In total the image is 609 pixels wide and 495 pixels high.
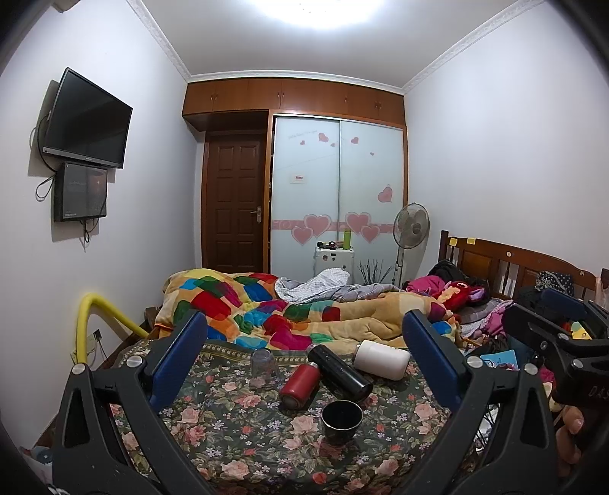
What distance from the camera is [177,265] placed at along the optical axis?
2.314m

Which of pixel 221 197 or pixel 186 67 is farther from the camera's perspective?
pixel 221 197

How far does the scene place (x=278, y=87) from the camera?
6.893 feet

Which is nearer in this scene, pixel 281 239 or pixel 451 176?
pixel 451 176

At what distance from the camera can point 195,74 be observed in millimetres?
1882

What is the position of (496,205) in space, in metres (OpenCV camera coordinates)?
(1.240, -0.258, 1.127)

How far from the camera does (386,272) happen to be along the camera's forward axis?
2.475m

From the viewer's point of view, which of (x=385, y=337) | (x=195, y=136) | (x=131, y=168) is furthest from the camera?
(x=195, y=136)

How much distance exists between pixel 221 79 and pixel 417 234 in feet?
8.619

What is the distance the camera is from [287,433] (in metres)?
0.345

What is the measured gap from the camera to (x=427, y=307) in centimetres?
89.6

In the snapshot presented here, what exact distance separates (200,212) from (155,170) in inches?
45.58

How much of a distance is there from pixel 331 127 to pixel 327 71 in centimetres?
68.1

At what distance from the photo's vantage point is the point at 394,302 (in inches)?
36.06

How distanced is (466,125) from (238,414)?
210.6cm

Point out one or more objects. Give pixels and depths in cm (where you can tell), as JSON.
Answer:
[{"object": "floral table", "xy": [236, 437], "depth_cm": 32.2}, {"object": "dark cup", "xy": [341, 415], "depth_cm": 34.4}, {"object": "clear glass cup", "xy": [263, 368]}, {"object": "yellow pipe", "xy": [95, 300]}, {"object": "white bottle", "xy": [381, 359], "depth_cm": 49.4}, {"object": "red bottle", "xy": [300, 385], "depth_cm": 43.1}]

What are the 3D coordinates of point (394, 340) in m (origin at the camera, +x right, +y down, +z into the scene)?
(0.350, 0.372, 0.821)

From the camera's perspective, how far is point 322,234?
7.939 feet
